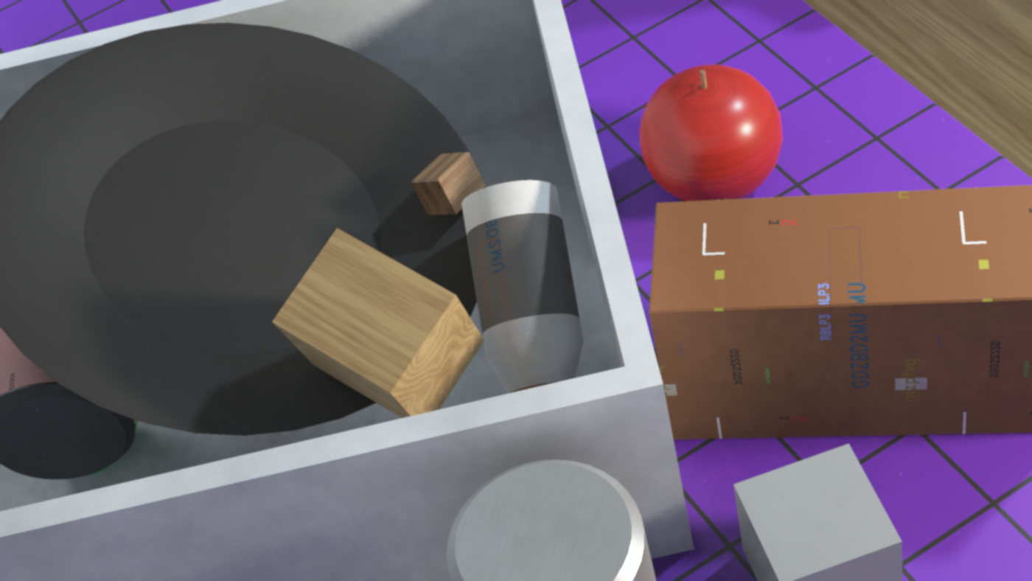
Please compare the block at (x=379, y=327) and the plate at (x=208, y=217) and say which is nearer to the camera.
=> The block
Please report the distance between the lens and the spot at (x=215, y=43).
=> 80.1 centimetres
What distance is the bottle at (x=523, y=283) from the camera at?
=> 70.4 centimetres
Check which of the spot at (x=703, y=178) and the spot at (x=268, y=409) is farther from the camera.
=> The spot at (x=703, y=178)
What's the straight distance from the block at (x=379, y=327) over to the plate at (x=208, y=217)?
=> 14.6 centimetres
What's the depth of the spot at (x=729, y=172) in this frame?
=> 80.6 centimetres
